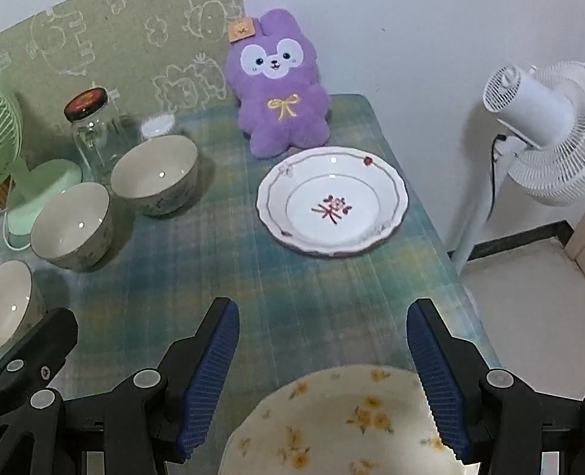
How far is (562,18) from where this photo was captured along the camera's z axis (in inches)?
20.67

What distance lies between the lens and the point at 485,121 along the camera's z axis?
730 mm

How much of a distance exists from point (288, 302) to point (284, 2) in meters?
0.450

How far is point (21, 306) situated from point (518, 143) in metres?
0.822

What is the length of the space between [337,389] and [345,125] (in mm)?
417

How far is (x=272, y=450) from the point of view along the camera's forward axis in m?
0.261

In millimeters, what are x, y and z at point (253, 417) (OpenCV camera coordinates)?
(-33, 145, 273)

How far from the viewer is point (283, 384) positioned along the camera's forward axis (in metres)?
0.328

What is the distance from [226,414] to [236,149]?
38.6cm

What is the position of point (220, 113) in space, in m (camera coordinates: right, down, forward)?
(-0.128, -0.215, 0.615)

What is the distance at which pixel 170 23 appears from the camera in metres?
0.494

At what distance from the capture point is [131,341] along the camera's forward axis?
1.215ft

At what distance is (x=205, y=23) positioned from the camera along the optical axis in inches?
19.90

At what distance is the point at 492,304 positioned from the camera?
3.584 feet

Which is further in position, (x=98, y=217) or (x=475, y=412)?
(x=98, y=217)

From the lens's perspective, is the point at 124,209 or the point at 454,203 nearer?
the point at 124,209

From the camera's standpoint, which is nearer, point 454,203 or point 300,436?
point 300,436

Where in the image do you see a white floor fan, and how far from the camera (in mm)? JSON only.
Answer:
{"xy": [556, 130], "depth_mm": 502}
